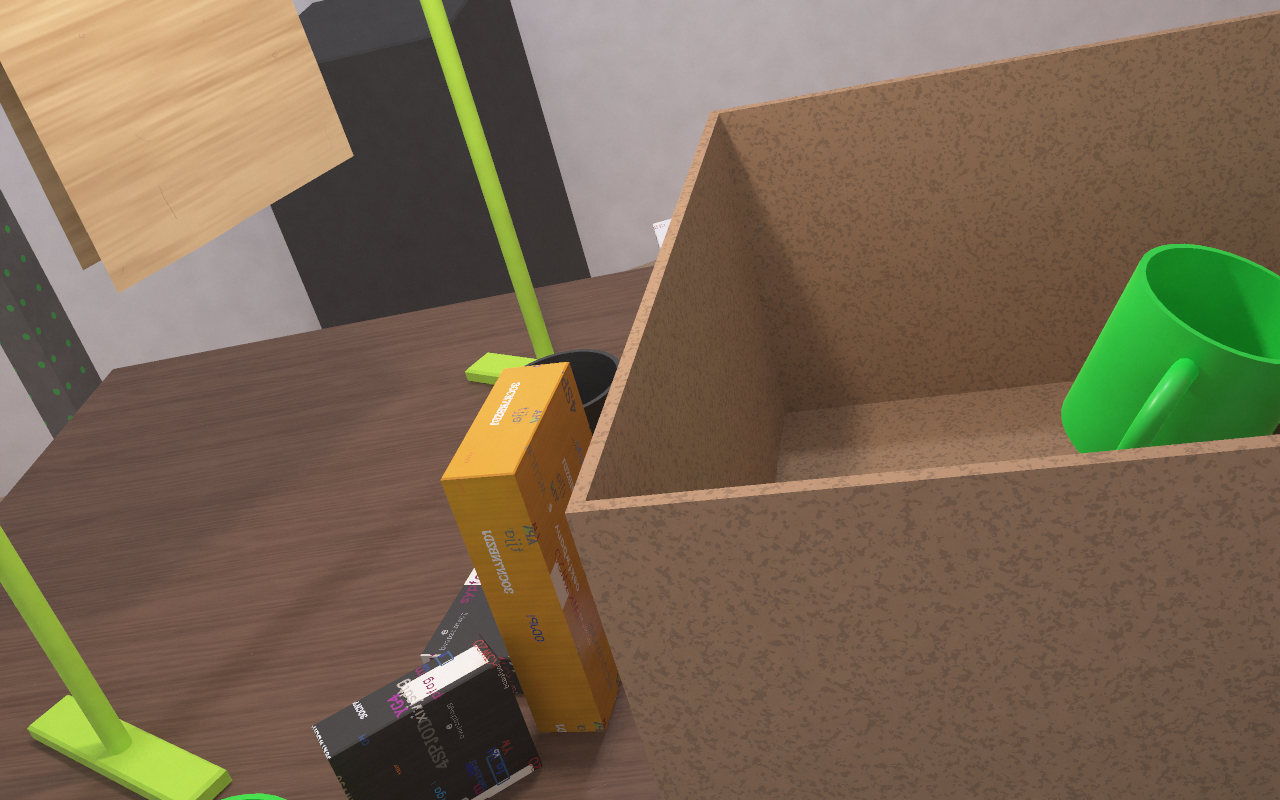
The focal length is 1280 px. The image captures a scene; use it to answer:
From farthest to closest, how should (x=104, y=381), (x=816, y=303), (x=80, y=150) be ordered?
(x=104, y=381) → (x=816, y=303) → (x=80, y=150)

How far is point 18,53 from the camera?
2.069 feet

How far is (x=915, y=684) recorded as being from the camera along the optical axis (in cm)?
46.3

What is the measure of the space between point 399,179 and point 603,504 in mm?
1889

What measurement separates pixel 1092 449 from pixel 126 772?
53.9 centimetres

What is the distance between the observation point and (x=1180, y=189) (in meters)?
0.748

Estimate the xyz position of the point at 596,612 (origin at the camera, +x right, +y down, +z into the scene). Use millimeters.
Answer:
(-23, 111, 668)

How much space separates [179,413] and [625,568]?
0.778 meters

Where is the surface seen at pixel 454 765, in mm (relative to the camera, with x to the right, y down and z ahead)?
(-91, 179, 627)

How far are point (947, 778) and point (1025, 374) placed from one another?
0.403 m

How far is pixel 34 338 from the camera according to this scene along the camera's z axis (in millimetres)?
1792

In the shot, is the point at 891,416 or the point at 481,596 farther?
the point at 891,416

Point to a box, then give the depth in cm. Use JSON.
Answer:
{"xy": [433, 733], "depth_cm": 61.4}

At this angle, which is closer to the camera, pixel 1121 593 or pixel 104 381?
pixel 1121 593

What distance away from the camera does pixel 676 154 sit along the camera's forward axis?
3258mm

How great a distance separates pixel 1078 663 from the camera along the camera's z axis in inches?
17.52

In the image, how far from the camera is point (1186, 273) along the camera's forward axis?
22.23 inches

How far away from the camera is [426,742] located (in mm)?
614
